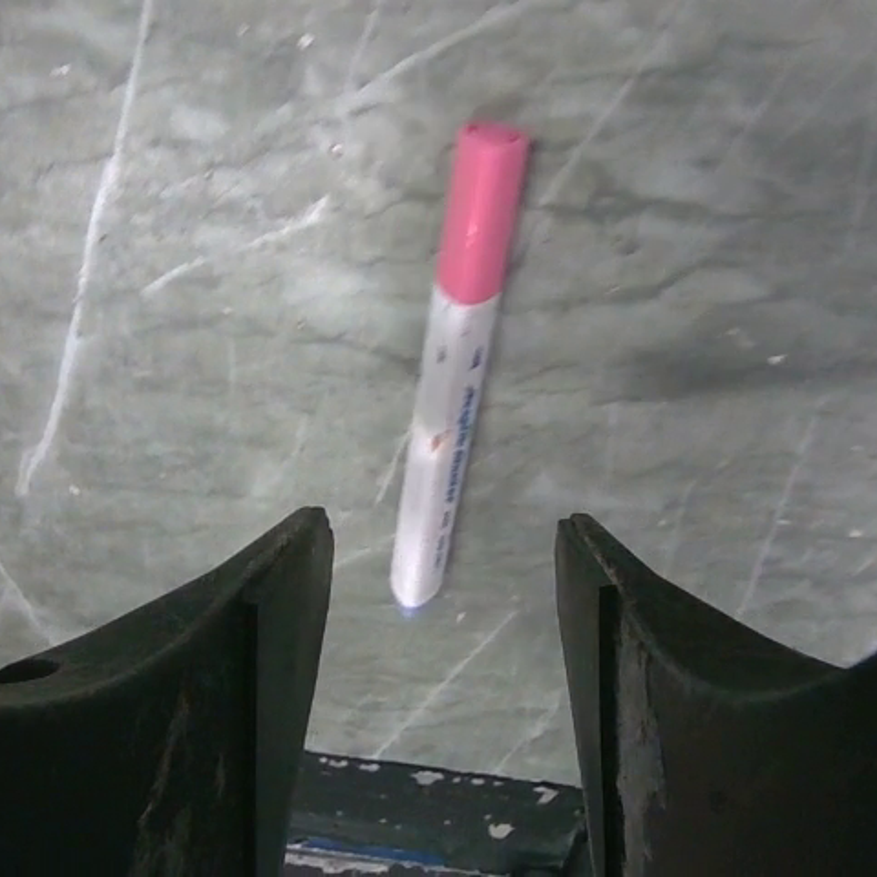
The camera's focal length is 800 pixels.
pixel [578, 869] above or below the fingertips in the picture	below
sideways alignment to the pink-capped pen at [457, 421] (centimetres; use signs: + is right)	+0.2
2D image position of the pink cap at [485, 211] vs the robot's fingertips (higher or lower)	higher
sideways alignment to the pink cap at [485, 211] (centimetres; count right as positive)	+0.8
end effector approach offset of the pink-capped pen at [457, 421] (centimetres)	3.1
